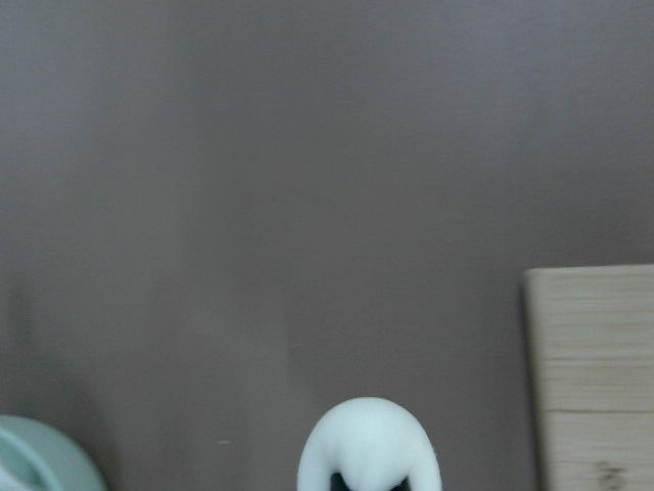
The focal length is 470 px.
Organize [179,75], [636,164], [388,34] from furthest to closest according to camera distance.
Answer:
[179,75] > [388,34] > [636,164]

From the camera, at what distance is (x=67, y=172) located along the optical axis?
0.295 metres

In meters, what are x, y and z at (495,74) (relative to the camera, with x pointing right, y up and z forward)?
(0.087, 0.088, 0.245)

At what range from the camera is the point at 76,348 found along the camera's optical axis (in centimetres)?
28.5

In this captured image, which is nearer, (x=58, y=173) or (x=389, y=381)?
(x=389, y=381)

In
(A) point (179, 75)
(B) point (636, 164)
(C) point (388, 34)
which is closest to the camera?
(B) point (636, 164)

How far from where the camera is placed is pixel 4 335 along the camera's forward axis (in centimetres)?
29.7

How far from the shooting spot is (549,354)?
0.216m

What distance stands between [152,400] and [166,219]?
10.5cm

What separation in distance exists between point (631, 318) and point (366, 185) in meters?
0.139

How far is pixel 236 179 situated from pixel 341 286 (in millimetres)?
87

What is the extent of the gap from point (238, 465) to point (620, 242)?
22.8 cm

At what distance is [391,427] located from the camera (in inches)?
6.19

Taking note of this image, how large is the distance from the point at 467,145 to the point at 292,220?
101 mm

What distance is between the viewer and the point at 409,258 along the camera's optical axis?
9.78 inches

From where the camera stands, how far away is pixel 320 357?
254 mm

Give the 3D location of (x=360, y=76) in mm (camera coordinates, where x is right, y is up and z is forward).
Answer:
(18, 92, 260)

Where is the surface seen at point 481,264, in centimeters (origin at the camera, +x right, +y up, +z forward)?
(7.8, -1.0, 24.0)

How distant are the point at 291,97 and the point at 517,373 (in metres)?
0.189

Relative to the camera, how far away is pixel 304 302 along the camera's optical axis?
0.847 ft

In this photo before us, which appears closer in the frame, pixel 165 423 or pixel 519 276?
pixel 519 276

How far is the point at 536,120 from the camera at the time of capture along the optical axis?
24.0 cm
